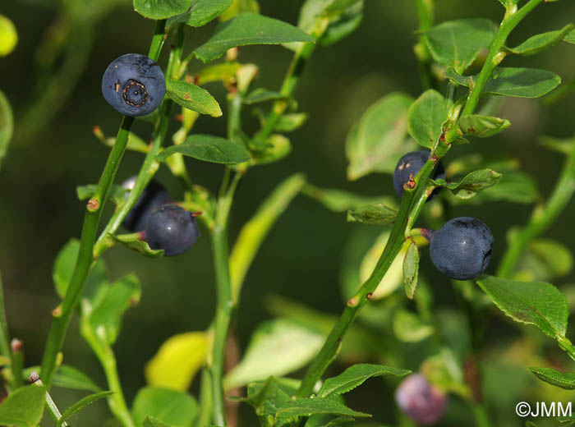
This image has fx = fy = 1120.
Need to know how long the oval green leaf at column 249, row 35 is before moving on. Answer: 1.4 cm.
